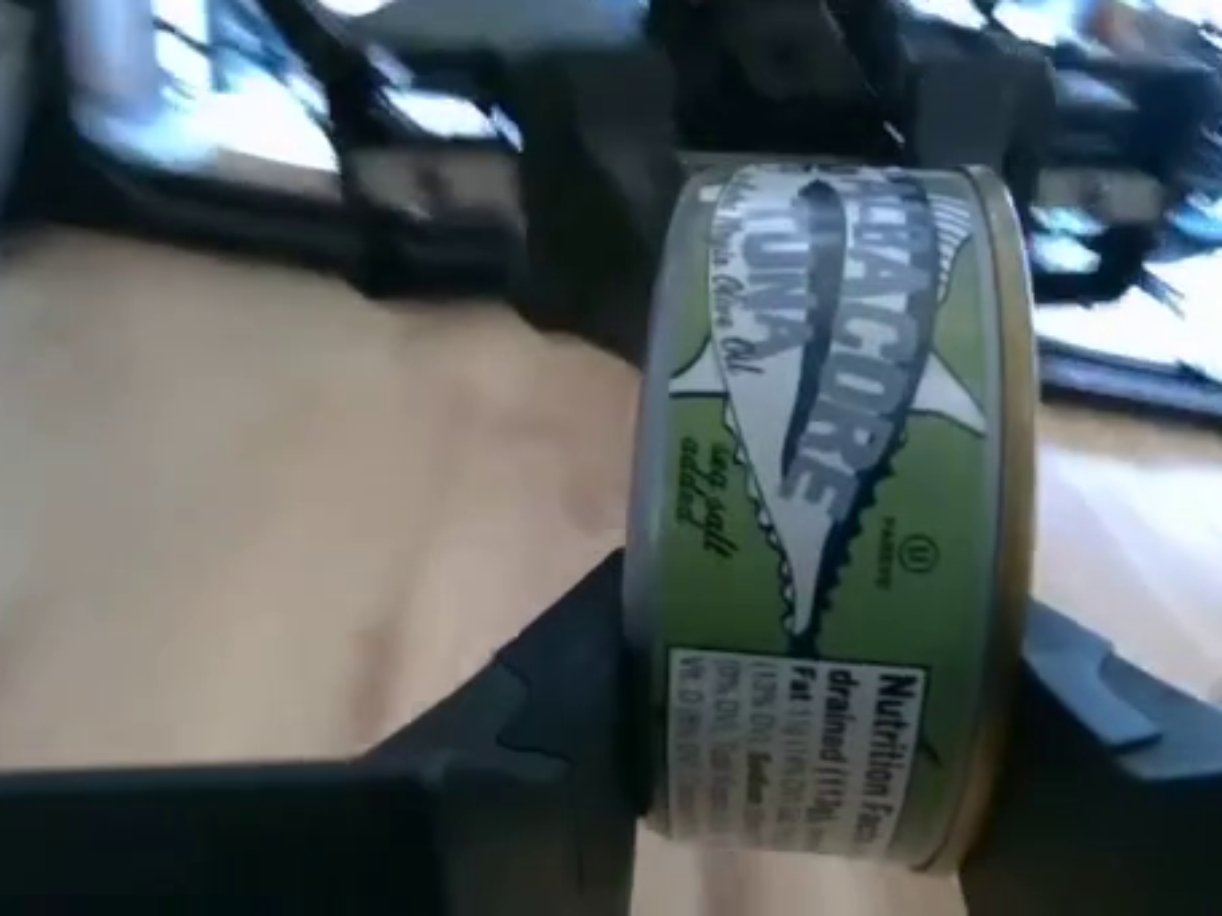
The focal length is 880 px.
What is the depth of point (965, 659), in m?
0.074
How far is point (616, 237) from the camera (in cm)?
15.9
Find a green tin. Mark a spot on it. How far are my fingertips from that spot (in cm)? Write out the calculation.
Where the fingertips would meet: pixel (792, 584), depth: about 10.9 cm
Green tin: pixel (839, 487), depth: about 7.5 cm
Forward = object depth - fingertip depth = 7.5 - 10.9 = -3.4 cm
Right of the fingertips: about 0.1 cm
Down from the fingertips: about -1.4 cm
Straight-line distance = sqrt(forward^2 + right^2 + down^2) = sqrt((-3.4)^2 + 0.1^2 + (-1.4)^2) = 3.7 cm
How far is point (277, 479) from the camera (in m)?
0.332
